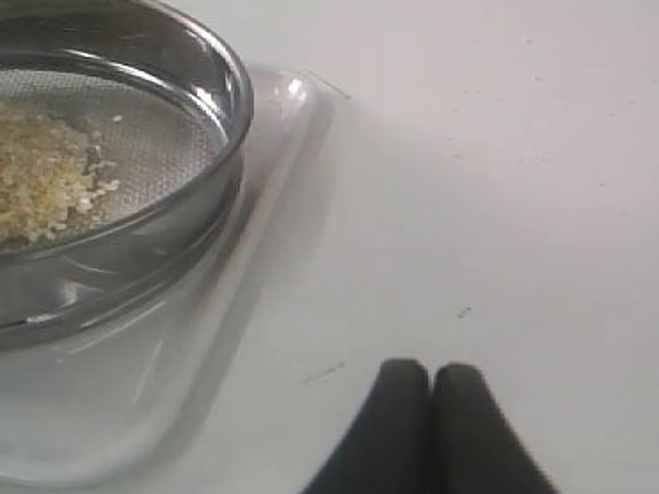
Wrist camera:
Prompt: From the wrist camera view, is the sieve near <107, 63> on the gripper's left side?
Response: Yes.

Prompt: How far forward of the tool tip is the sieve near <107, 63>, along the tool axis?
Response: Around 326 millimetres forward.

